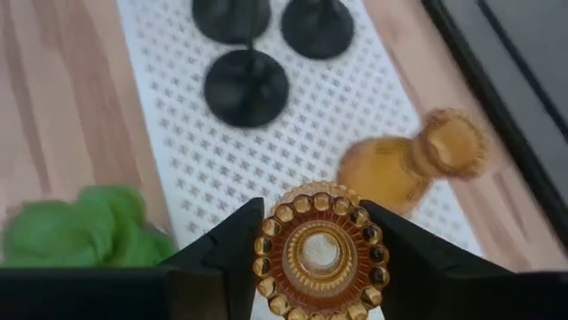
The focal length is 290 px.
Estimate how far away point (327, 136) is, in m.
0.235
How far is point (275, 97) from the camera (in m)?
0.225
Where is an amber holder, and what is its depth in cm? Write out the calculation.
Pixel: (335, 293)
Edge pixels: (255, 251), (387, 251)
Span in the image = 387 - 255 = 132 px
True span: about 3.6 cm
Distance = focal length * true span / span in the image = 290 * 3.6 / 132 = 7.9 cm
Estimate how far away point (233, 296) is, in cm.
6.5
